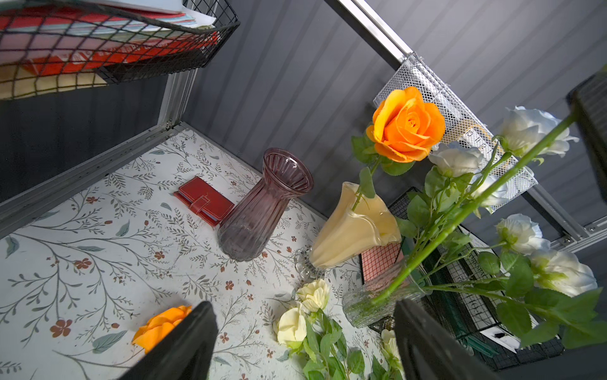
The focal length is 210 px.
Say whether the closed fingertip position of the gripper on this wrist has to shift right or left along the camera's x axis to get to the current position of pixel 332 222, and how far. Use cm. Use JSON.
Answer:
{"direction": "right", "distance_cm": 6.2}

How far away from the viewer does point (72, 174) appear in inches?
14.72

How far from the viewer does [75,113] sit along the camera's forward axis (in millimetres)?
358

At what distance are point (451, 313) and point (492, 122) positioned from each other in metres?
0.475

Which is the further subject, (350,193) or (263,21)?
(263,21)

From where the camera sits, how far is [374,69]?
505 millimetres

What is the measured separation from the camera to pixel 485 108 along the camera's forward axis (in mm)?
506

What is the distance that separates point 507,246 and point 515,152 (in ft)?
0.743

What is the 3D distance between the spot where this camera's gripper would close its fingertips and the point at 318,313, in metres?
0.385

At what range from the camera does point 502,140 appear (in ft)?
0.959

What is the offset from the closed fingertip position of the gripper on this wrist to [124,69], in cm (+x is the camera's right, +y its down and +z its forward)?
(-15.4, -14.7, 8.7)

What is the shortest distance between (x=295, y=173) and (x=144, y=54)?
25.5 cm

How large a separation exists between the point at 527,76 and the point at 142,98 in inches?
33.96

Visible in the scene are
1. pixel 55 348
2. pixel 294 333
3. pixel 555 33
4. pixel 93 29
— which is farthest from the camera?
pixel 555 33

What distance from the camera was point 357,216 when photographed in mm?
376

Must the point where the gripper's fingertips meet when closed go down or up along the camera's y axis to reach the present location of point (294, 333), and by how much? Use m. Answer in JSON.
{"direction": "down", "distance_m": 0.177}

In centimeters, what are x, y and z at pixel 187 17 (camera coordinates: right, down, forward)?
(-10.5, -14.7, 19.3)

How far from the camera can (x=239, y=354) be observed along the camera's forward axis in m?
0.333

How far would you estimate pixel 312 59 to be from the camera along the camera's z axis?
1.680 ft

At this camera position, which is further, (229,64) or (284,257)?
(229,64)

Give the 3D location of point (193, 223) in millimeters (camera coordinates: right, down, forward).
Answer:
(-221, 63, 427)

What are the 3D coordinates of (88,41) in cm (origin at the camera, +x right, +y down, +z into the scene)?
(-14.4, -9.3, 14.3)

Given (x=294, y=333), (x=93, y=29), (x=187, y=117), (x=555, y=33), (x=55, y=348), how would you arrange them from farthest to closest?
1. (x=187, y=117)
2. (x=555, y=33)
3. (x=294, y=333)
4. (x=55, y=348)
5. (x=93, y=29)

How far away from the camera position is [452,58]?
1.539 feet

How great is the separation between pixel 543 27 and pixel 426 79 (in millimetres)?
222

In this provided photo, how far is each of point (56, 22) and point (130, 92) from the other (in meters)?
0.405

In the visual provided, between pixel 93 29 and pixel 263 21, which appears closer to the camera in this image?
pixel 93 29
